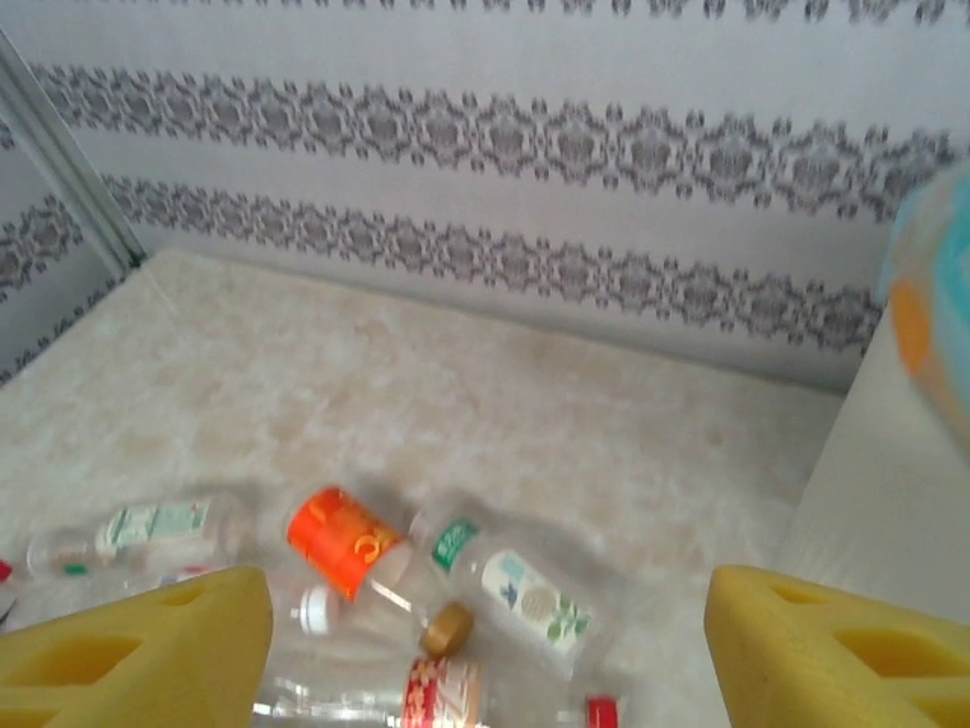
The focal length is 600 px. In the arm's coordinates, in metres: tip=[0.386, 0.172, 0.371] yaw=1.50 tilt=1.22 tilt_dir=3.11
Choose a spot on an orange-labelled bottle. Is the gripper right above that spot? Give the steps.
Orange-labelled bottle: at (343, 537)
Where the gripper would land: below the picture
Gap right in the picture ≈ -0.134 m
Gap up in the picture ≈ 0.172 m
Picture right, in the arm's axes = (cos(yaw), sin(yaw)) = (cos(1.50), sin(1.50)) = (0.071, 0.997)
Picture up, in the arm's axes = (-sin(yaw), cos(yaw)) = (-0.997, 0.071)
Move = gap right × picture right + gap up × picture up = -0.134 × (0.071, 0.997) + 0.172 × (-0.997, 0.071) = (-0.181, -0.121) m
New position = tip + move = (0.386, 0.172) + (-0.181, -0.121) = (0.205, 0.051) m
Length of the move = √((-0.181)² + (-0.121)²) = 0.218 m
Lined up (within 0.02 m)? 0.218 ≥ 0.02, so no
